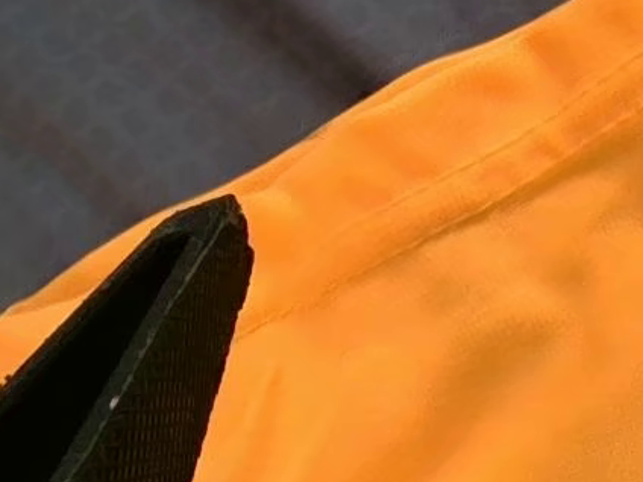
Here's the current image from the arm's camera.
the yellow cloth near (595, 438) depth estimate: 13.3 centimeters
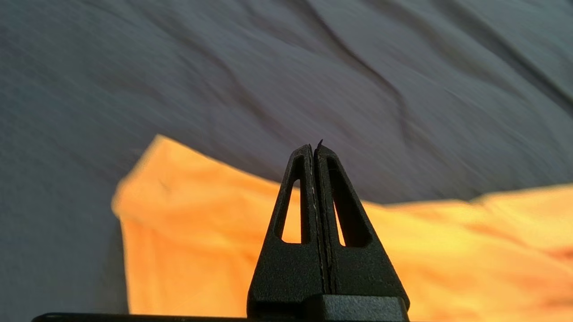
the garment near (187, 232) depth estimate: 18.6 centimeters
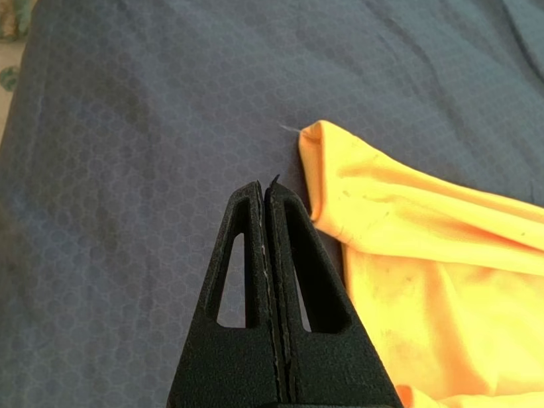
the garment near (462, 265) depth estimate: 26.2 centimeters
